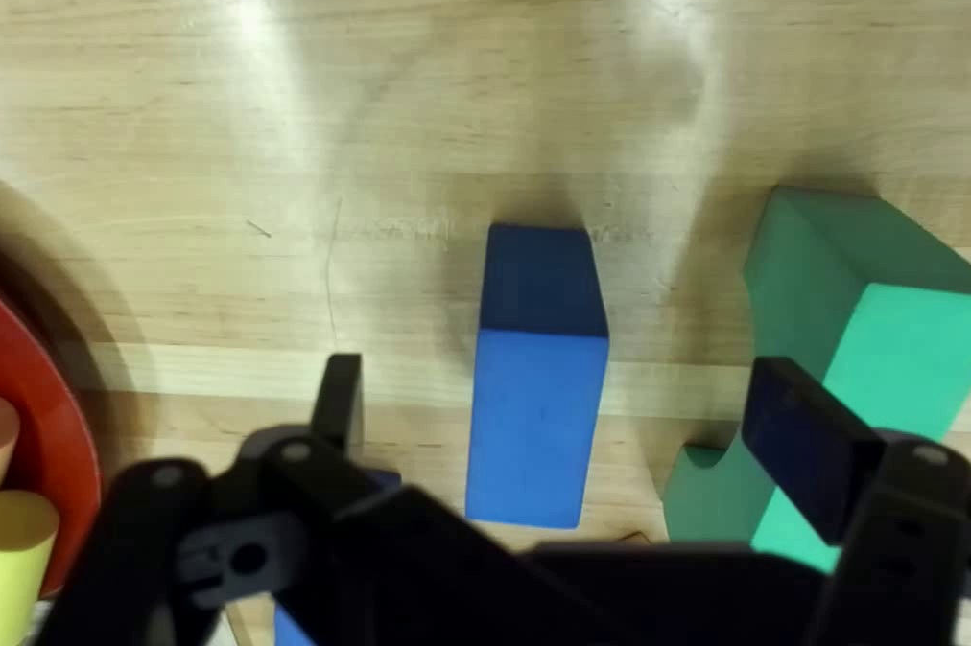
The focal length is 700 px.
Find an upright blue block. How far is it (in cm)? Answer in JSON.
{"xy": [535, 426], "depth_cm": 19.3}
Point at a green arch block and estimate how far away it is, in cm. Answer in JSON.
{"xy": [924, 359], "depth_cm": 17.7}
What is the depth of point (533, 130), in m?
0.24
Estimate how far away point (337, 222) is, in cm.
26.4
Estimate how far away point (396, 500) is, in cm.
9.4
